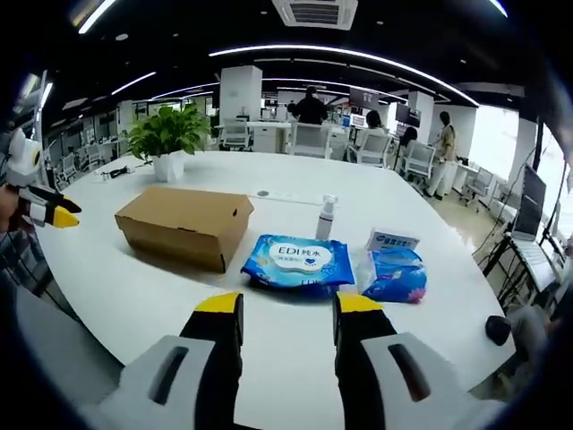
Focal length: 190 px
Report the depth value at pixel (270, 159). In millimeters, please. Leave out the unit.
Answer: 1037
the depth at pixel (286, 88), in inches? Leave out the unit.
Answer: 207.3
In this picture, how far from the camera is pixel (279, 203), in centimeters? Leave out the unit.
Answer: 57.7
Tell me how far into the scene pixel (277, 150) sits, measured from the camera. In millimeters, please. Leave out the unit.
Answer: 3412
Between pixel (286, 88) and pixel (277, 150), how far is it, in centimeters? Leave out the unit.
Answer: 345.3
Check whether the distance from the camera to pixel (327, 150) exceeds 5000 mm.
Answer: No.
